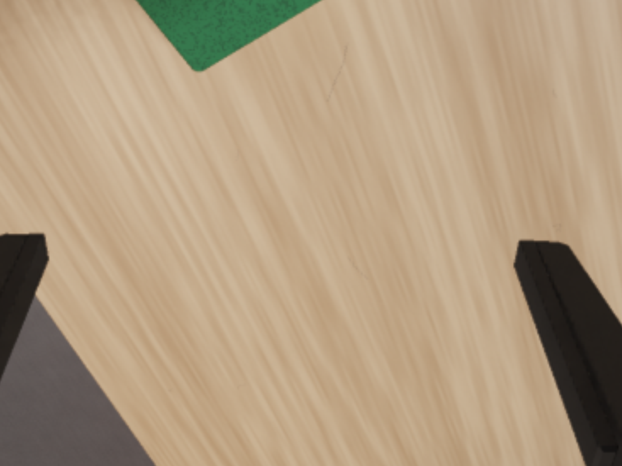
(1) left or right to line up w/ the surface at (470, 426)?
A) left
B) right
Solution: B) right
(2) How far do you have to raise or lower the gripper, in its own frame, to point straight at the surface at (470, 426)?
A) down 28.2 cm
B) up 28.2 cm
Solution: A) down 28.2 cm
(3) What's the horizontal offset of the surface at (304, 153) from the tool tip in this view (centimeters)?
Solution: right 0.6 cm
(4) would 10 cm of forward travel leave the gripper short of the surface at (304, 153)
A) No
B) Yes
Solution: B) Yes
